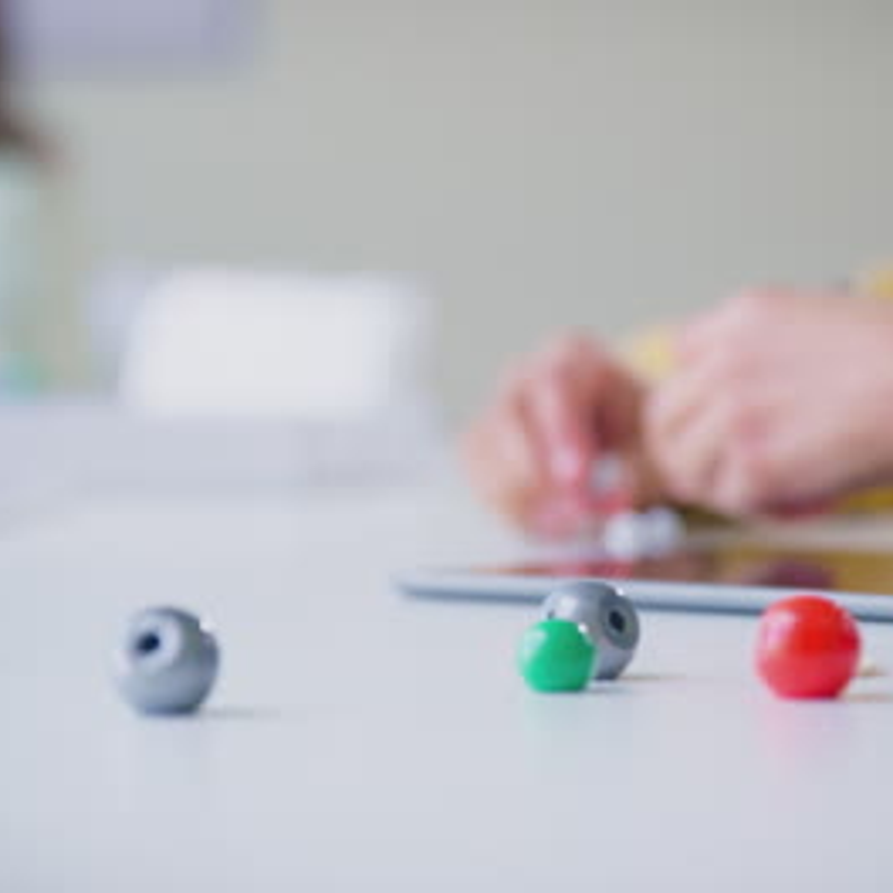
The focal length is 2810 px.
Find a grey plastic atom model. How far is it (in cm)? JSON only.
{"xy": [167, 661], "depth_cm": 58.7}
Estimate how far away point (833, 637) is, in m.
0.606
